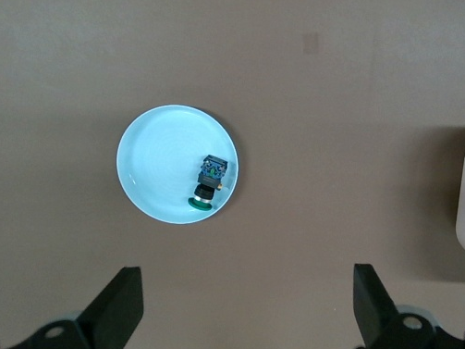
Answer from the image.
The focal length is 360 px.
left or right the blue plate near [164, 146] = left
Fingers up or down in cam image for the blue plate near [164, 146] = up
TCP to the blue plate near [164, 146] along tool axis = 38.6 centimeters
